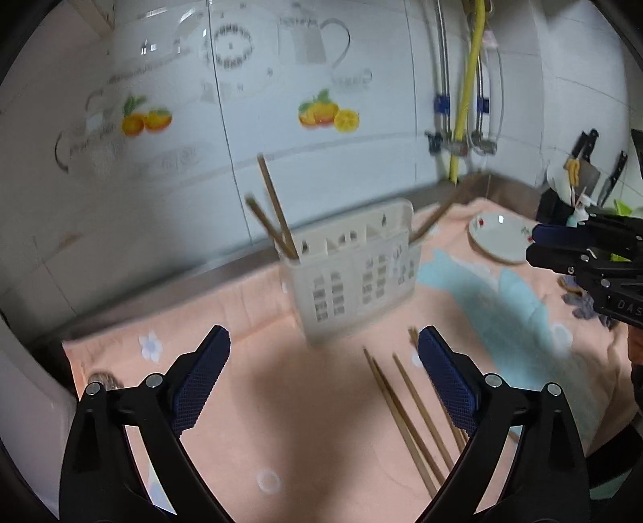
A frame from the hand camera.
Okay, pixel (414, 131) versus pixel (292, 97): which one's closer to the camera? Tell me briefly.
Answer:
Comparing pixel (414, 131) and pixel (292, 97), the smaller distance from the camera belongs to pixel (292, 97).
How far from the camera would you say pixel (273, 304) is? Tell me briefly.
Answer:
In this image, the depth of pixel (273, 304) is roughly 35.4 centimetres.
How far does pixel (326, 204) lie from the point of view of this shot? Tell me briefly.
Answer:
The range from the camera to pixel (326, 204) is 38.1 centimetres.
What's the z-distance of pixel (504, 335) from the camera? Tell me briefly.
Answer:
The estimated depth of pixel (504, 335) from the camera is 28.6 centimetres.
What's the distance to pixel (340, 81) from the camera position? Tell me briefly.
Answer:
Pixel (340, 81) lies at roughly 28.8 centimetres from the camera.
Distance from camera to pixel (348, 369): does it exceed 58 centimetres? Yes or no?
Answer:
no
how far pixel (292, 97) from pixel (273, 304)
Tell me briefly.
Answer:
Measured in 3D, the distance from pixel (292, 97) to pixel (273, 304) is 29.1 centimetres.
